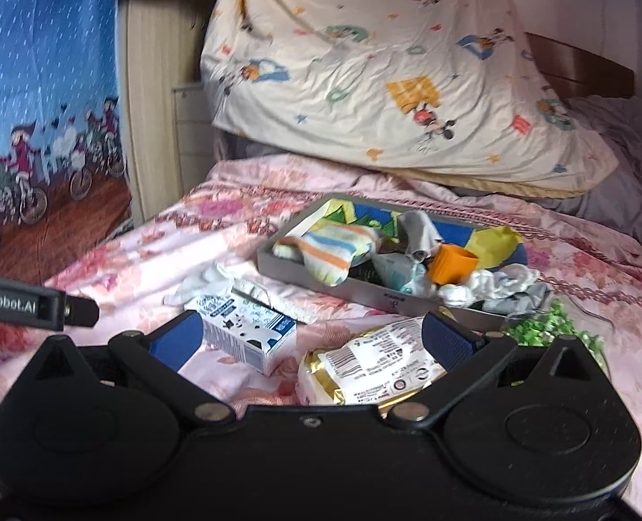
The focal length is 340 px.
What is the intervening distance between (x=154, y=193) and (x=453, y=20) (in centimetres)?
120.9

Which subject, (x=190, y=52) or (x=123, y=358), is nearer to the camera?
(x=123, y=358)

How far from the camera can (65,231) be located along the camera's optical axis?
77.4 cm

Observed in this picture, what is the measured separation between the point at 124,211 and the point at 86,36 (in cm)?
61.7

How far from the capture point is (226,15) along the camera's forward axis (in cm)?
77.1

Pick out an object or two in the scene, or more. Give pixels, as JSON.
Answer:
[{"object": "striped sock", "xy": [330, 251]}, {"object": "orange cup", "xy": [454, 264]}]

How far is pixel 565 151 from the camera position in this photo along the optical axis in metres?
0.575

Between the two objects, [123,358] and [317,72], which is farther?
[317,72]

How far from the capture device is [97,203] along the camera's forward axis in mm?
886

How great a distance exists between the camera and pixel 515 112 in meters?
0.619

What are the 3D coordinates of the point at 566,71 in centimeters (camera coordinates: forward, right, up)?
(92.2, 99.2, 75.3)

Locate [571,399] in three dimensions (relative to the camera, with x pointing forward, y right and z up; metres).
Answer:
(0.053, 0.054, -0.030)

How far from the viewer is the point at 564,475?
0.119 feet

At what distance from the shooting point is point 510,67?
0.684m

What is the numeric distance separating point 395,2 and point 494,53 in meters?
0.385

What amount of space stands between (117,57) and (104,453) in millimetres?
1181

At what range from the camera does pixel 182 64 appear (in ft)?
3.427

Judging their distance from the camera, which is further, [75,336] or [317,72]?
[317,72]
